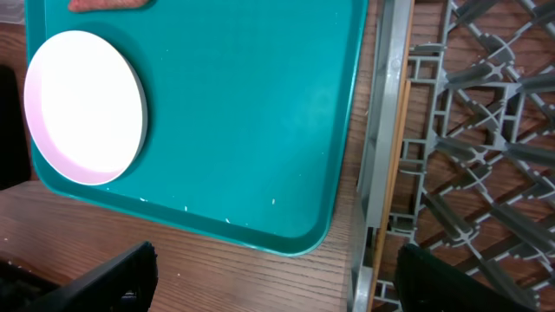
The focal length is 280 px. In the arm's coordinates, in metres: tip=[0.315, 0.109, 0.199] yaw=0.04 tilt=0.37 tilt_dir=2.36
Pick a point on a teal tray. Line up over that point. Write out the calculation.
Teal tray: pixel (244, 63)
Where the gripper would land: (325, 158)
Offset right in the picture ≈ -0.089 m
Offset up in the picture ≈ 0.098 m
Picture right, in the arm's axes = (cos(yaw), sin(yaw)) = (cos(0.04), sin(0.04)) = (0.999, 0.040)
Picture up, in the arm's axes = (-sin(yaw), cos(yaw)) = (-0.040, 0.999)
Move = offset right * picture right + offset up * picture up = -0.089 * (0.999, 0.040) + 0.098 * (-0.040, 0.999) = (-0.093, 0.094) m
Goal = tip + move = (0.315, 0.109) + (-0.093, 0.094) = (0.222, 0.203) m
Length of the move = sqrt((-0.093)^2 + 0.094^2) = 0.132 m
Already lined up (within 0.02 m)? 0.132 >= 0.02, so no
